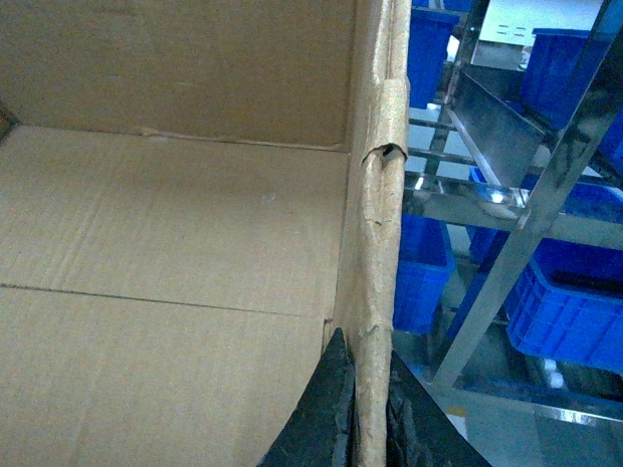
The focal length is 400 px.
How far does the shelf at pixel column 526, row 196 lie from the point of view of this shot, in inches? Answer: Approximately 17.9 in.
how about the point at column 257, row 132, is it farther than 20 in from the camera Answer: Nope
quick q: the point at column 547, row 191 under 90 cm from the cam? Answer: Yep
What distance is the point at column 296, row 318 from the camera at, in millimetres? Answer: It's about 258 mm away.
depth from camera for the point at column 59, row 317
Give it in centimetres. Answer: It's roughly 25.9 cm from the lens.
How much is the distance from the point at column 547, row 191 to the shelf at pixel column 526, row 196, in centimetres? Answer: approx 2.8 cm
